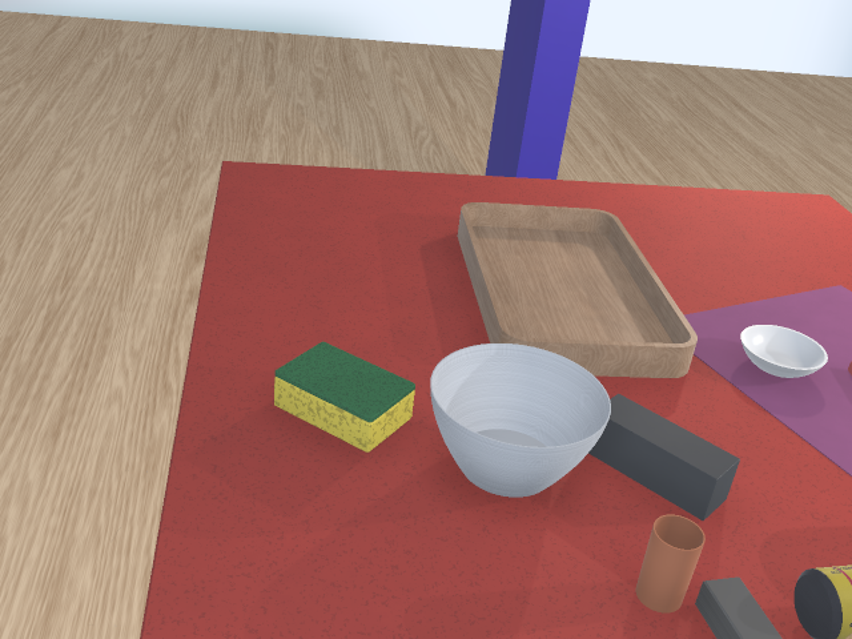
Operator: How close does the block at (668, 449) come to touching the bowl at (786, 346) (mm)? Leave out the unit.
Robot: 209
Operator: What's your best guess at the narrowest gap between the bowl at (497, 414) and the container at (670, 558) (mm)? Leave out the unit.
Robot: 83
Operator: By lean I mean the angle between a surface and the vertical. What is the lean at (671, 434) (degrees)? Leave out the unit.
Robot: 90
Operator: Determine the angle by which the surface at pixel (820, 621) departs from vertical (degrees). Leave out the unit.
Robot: 0
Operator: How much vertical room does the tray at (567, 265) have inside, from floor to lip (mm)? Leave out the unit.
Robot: 31
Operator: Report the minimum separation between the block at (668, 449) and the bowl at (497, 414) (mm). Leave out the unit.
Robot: 12
